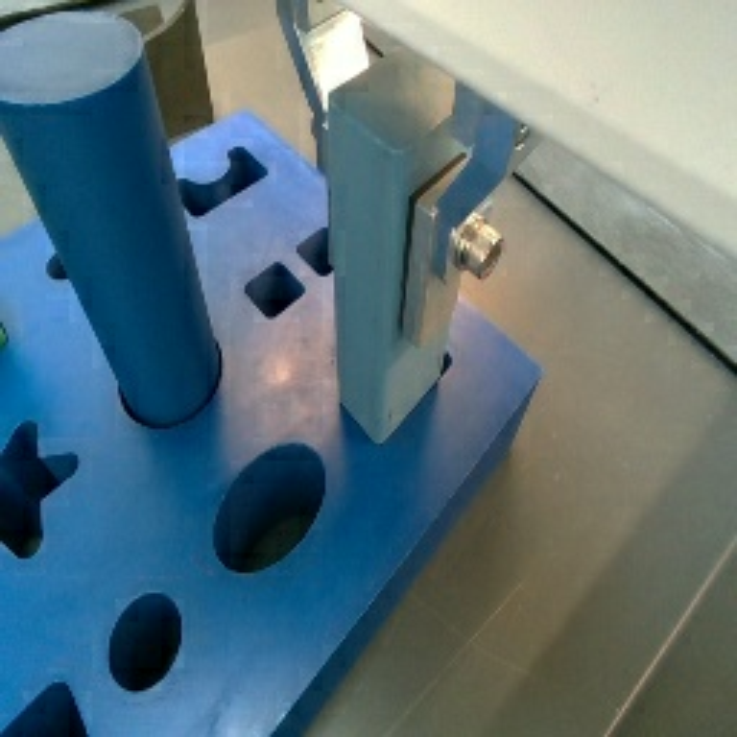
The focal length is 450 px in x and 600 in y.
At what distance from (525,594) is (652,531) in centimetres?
7.3

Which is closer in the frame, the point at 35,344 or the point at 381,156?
the point at 381,156

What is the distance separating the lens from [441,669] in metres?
0.188

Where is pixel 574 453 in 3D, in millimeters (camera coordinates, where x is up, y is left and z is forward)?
(-33, -115, 241)

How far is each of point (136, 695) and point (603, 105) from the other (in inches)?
6.40

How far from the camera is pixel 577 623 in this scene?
199mm

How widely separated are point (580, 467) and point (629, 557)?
39 millimetres

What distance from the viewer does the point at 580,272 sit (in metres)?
0.310

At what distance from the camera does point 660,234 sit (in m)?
0.296

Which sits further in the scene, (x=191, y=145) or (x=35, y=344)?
(x=191, y=145)

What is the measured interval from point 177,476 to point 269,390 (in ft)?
0.146

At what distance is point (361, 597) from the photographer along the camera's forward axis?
0.153 m

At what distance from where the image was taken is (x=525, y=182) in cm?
35.4

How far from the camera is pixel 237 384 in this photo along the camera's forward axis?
0.631ft

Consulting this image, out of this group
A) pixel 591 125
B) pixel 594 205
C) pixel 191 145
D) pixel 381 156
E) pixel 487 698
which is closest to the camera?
pixel 591 125

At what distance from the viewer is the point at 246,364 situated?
19.8 cm

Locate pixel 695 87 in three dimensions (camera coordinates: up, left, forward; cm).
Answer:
(2.9, -4.5, 6.0)

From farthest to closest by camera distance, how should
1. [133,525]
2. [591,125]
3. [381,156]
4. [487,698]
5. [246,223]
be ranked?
[246,223], [487,698], [133,525], [381,156], [591,125]

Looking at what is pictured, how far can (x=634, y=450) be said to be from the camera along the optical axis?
242mm

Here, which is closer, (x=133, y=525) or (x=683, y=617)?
(x=133, y=525)

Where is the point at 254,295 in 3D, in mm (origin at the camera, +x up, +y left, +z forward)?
(29, 53, 228)

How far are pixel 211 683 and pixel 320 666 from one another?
34 millimetres
